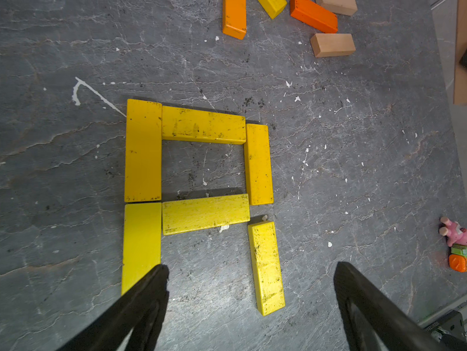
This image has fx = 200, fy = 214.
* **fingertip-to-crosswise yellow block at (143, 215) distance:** 0.127 m
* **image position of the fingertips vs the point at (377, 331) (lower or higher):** higher
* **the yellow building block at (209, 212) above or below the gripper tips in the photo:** above
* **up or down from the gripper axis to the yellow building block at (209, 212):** down
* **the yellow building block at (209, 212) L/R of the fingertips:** left
